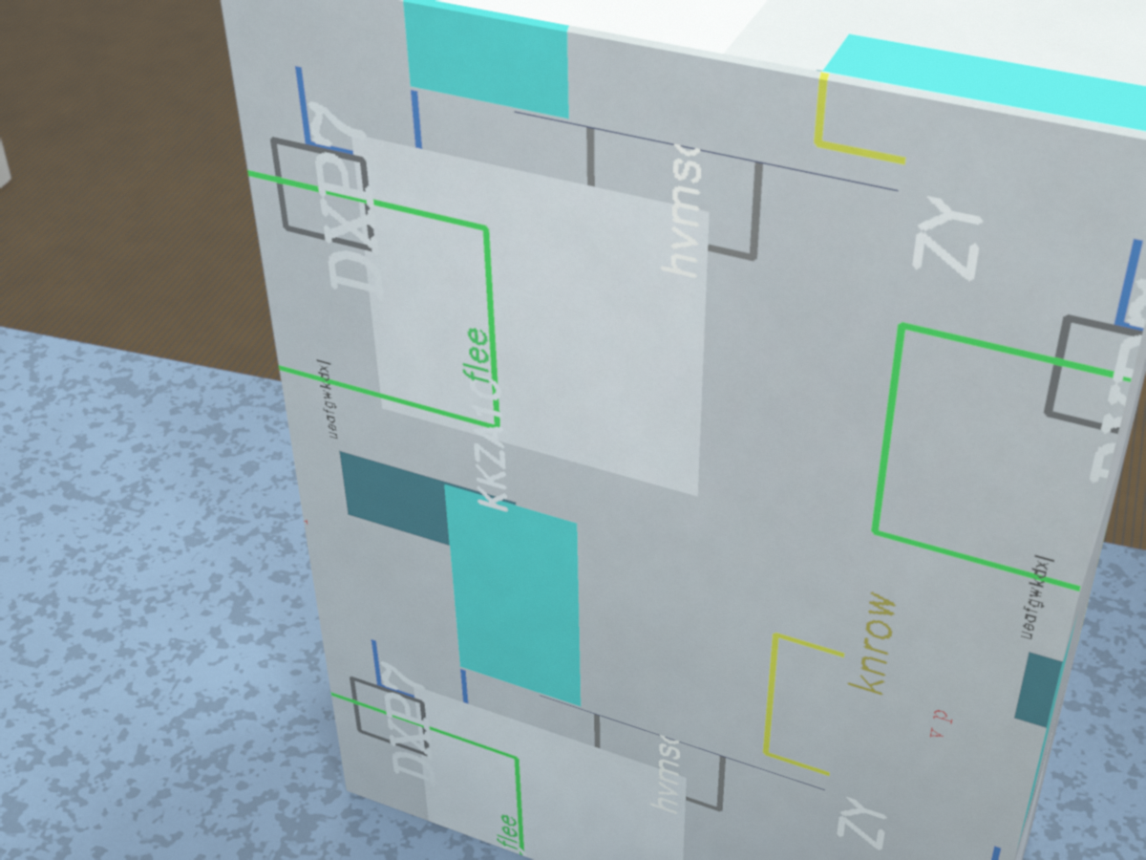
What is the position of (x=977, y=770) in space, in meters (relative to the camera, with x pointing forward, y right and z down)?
(0.324, 0.078, 0.066)

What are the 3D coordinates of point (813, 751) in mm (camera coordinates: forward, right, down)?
(341, 49, 65)

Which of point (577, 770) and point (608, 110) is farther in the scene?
point (577, 770)

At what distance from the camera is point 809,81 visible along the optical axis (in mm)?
252

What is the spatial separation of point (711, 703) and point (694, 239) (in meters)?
0.111

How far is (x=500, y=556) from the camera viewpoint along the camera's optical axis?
346mm

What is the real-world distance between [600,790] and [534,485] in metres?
0.088

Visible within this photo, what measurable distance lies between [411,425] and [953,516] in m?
0.109

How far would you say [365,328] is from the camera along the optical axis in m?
0.323

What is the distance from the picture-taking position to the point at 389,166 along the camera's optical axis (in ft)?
0.972

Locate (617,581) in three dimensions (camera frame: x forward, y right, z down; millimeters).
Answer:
(335, 9, 30)

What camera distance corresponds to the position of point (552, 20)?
0.266 meters

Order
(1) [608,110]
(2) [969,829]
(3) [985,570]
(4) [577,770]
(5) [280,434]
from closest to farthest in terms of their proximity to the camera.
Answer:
(1) [608,110] → (3) [985,570] → (2) [969,829] → (4) [577,770] → (5) [280,434]

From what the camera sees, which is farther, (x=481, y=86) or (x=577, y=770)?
(x=577, y=770)

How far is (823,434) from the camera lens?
11.45 inches

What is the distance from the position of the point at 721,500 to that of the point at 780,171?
0.072m

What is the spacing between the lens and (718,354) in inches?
11.42

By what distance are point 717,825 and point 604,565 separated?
0.242ft

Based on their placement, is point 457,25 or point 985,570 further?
point 985,570

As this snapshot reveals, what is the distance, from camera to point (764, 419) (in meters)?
0.294

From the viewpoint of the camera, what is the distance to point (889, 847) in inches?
13.73

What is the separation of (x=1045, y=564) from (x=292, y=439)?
0.156 m

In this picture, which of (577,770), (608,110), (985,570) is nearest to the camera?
(608,110)
